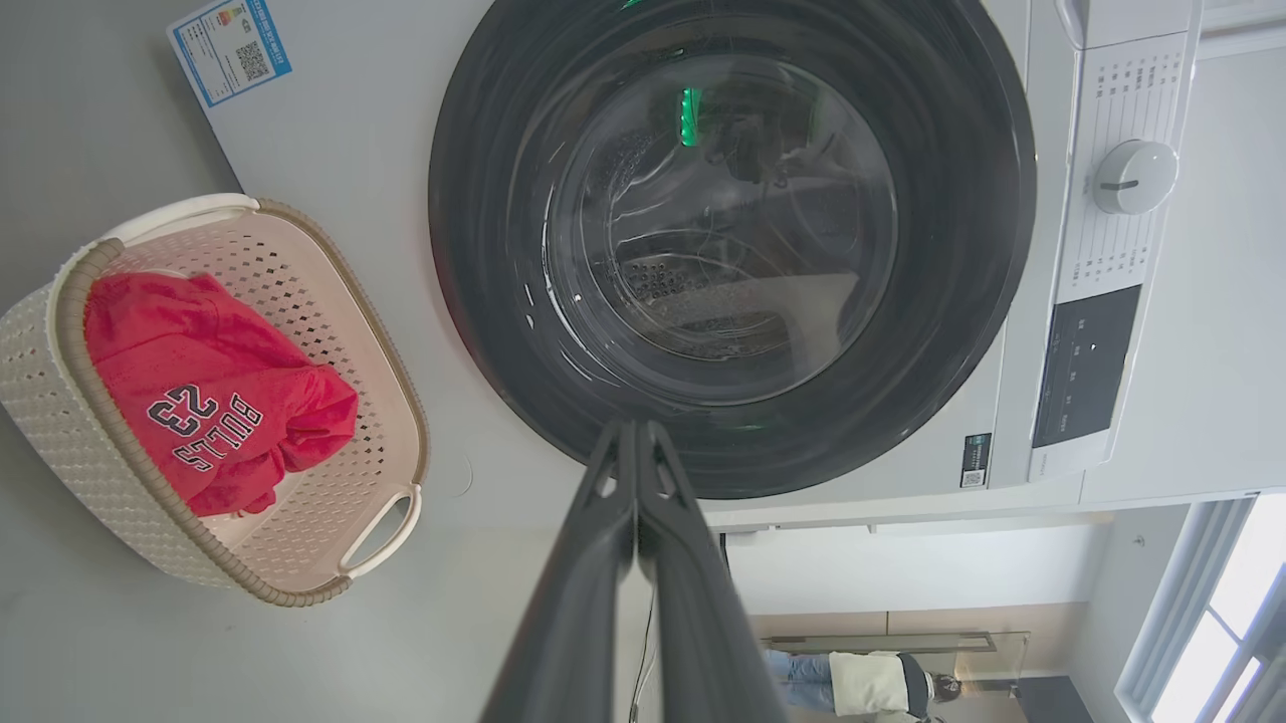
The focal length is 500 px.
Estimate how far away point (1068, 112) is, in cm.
34.7
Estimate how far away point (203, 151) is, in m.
0.42
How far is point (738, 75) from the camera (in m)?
0.38
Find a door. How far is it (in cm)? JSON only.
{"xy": [732, 240], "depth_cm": 45.4}
